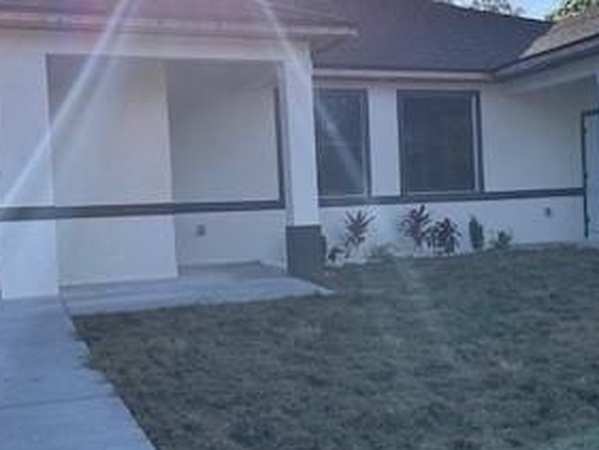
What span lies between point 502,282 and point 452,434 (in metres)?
5.79

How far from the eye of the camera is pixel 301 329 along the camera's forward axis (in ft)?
26.9

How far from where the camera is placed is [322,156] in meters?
14.6

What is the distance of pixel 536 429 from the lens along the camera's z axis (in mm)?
5050

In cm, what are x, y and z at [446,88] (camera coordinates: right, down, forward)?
(254, -235, 1520)

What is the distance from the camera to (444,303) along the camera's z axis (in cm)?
943

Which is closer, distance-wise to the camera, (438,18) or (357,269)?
(357,269)

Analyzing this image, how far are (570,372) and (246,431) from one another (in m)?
2.44

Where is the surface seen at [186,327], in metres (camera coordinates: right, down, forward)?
(-1.02, 0.95, 8.41)

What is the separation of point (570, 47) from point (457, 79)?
2.50 m

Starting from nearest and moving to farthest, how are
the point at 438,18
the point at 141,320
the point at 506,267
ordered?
the point at 141,320, the point at 506,267, the point at 438,18

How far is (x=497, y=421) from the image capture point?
17.2 feet

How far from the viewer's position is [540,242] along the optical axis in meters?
15.5

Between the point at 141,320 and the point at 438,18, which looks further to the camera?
the point at 438,18

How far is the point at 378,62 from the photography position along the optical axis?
48.0ft

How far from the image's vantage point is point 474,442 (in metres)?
4.85

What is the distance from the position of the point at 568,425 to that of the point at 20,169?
25.2ft

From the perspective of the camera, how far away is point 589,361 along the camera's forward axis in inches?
256

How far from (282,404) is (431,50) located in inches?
436

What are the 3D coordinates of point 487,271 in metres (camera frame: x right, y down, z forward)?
(2.50, 0.62, 11.64)

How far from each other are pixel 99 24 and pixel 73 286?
3333 mm

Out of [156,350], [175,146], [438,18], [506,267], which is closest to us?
[156,350]
